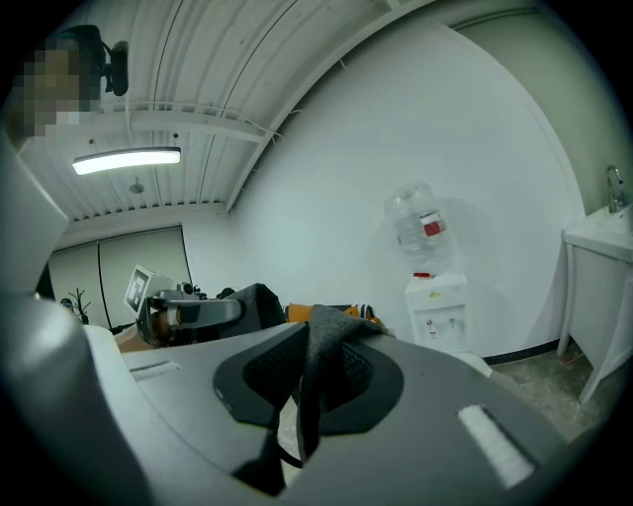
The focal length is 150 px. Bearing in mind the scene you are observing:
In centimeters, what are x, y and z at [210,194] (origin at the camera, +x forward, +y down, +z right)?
(241.7, -108.4, -201.9)

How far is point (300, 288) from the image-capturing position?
1755 mm

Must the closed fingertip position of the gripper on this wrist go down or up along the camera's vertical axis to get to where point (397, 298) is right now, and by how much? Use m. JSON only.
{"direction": "down", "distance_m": 0.302}

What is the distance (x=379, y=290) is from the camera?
1.088 m

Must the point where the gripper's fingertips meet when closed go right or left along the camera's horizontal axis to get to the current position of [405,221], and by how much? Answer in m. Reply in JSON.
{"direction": "right", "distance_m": 0.437}

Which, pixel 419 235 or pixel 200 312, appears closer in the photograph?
pixel 200 312

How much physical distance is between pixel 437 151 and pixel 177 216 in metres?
3.703

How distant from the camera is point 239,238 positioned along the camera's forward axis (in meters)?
2.870

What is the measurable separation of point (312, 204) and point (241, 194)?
1849 millimetres

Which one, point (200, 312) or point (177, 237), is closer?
point (200, 312)

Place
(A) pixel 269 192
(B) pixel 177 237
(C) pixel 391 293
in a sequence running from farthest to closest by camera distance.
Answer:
(B) pixel 177 237
(A) pixel 269 192
(C) pixel 391 293

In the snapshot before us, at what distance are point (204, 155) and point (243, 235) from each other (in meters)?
1.533

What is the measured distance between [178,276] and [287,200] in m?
2.451

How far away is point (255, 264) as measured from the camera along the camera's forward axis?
8.203 ft

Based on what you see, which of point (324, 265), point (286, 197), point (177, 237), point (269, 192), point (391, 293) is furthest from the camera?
point (177, 237)

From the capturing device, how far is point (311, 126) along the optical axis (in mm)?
1266

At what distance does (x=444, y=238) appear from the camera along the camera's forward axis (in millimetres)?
569

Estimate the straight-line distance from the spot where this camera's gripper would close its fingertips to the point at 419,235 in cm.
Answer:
71.0

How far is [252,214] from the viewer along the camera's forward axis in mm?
2328

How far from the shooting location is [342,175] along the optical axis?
3.759 feet

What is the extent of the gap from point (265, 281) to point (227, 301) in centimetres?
233.9

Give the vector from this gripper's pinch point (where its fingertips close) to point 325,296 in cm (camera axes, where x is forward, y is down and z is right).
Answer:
(138.0, 41.9, 10.9)

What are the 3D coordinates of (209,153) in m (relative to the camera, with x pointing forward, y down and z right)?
(1.569, -1.324, -1.451)

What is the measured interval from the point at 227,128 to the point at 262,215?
3.978ft

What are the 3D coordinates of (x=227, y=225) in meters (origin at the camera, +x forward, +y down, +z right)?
(2.861, -0.525, -1.844)

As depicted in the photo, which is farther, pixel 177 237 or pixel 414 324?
pixel 177 237

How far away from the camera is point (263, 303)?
192 millimetres
